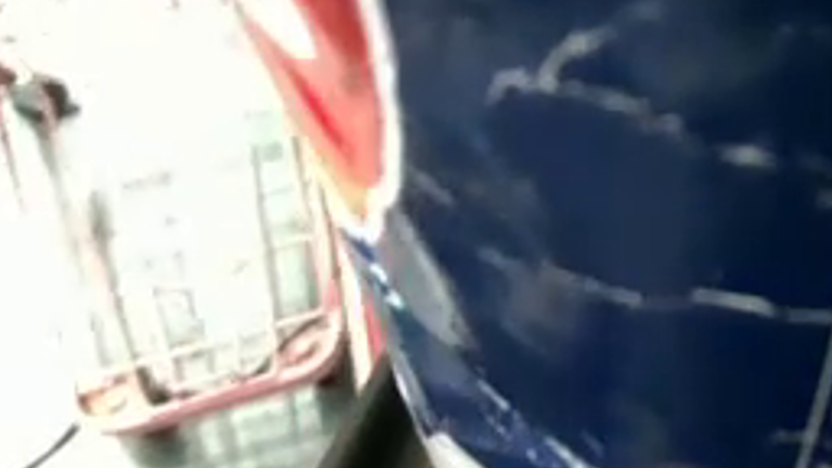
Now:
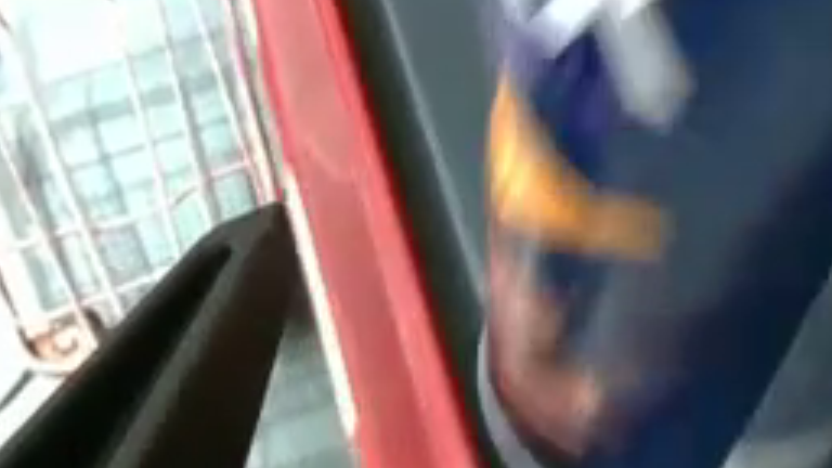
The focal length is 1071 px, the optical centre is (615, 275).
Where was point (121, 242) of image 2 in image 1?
[179, 303]
